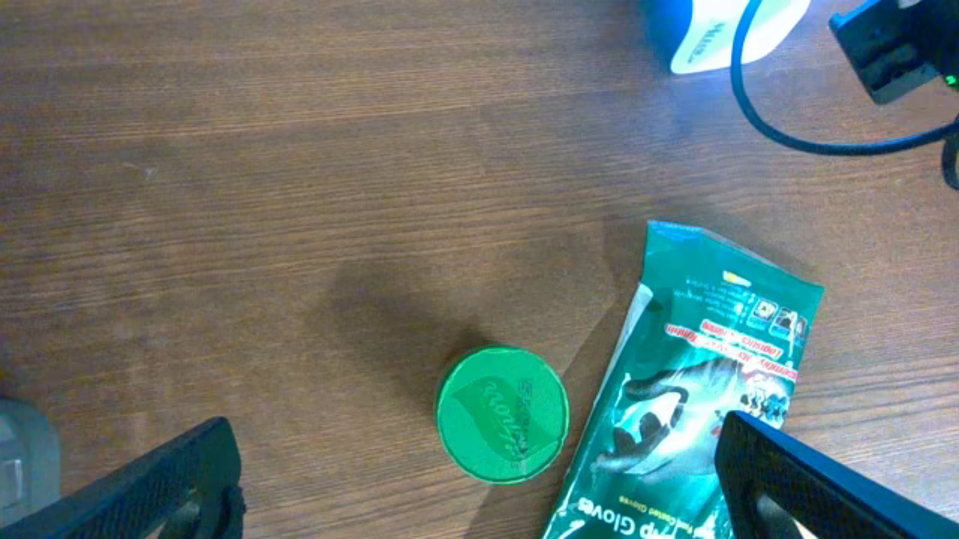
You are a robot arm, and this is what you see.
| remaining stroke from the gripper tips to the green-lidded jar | 12.1 centimeters |
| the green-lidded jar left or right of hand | Right |
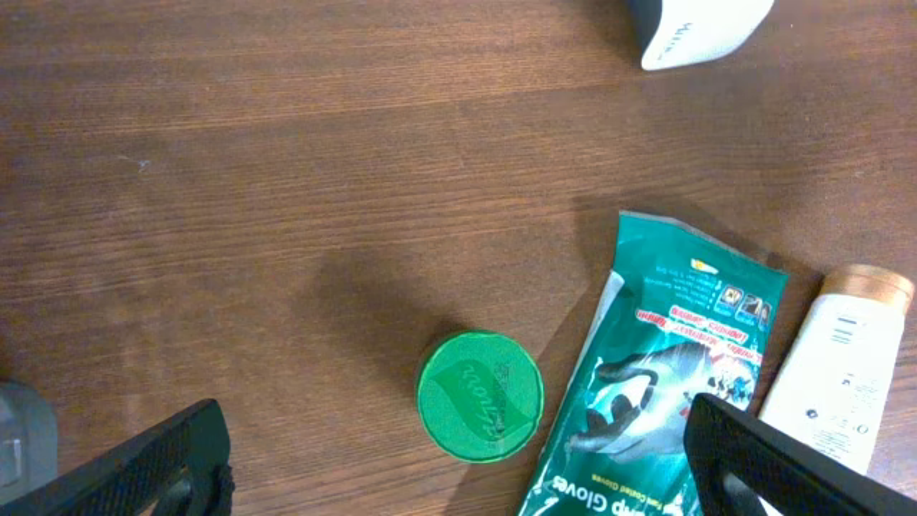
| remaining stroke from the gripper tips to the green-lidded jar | 12.1 centimeters |
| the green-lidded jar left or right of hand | Right |
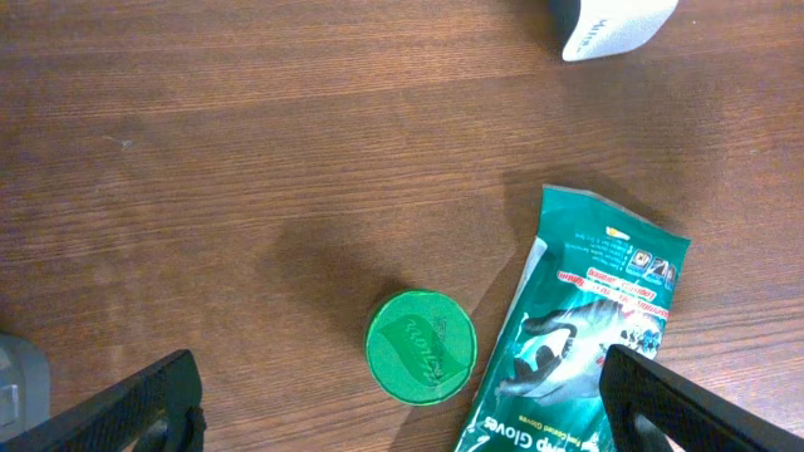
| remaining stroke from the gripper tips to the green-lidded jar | 12.0 centimeters |
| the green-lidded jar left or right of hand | Right |
